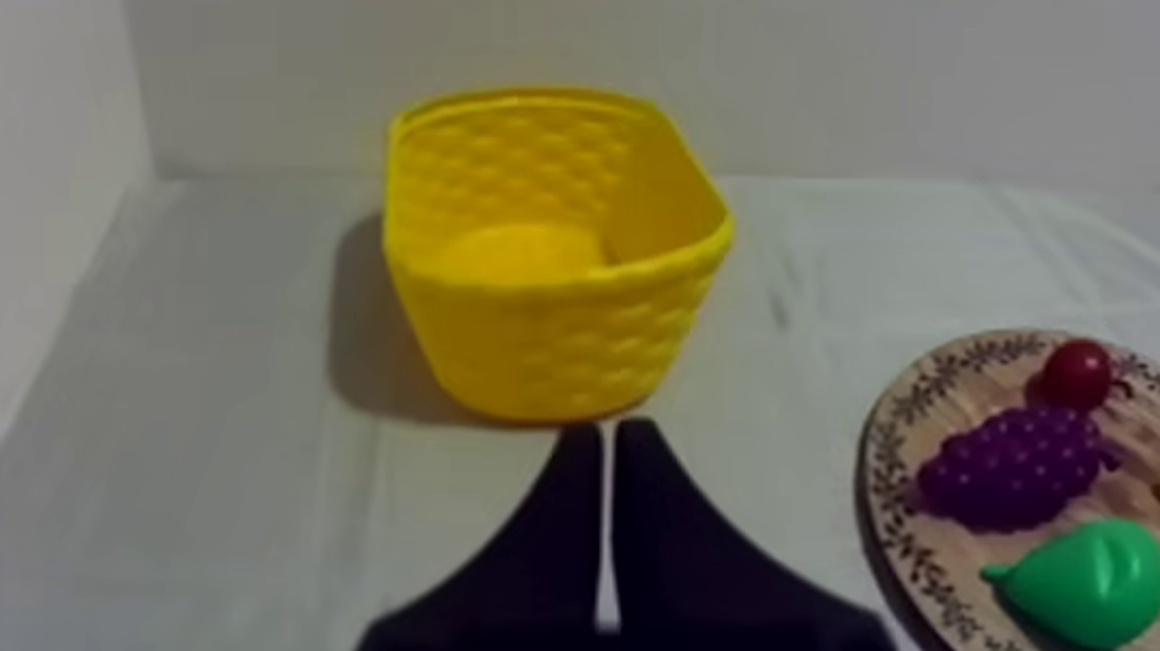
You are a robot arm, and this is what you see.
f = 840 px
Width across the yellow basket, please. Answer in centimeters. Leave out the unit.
17.4
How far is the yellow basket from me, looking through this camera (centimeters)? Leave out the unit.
63.8
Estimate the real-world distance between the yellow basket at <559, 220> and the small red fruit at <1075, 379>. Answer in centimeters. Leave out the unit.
39.3
